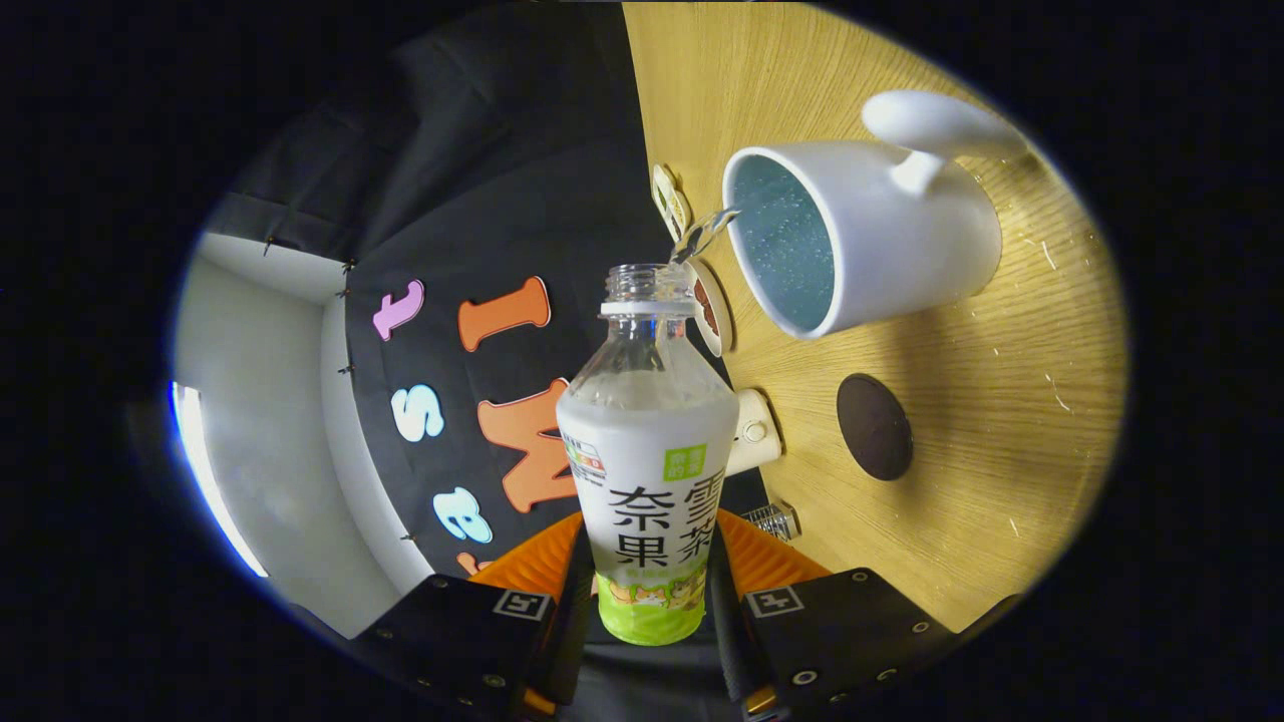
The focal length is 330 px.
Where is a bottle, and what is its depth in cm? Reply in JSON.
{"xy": [648, 407], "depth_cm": 8.4}
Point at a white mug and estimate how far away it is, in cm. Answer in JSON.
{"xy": [867, 239], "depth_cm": 6.5}
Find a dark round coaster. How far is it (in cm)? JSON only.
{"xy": [871, 414], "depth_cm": 20.5}
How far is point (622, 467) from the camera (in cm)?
8.6
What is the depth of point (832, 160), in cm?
6.3
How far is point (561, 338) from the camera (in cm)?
79.0
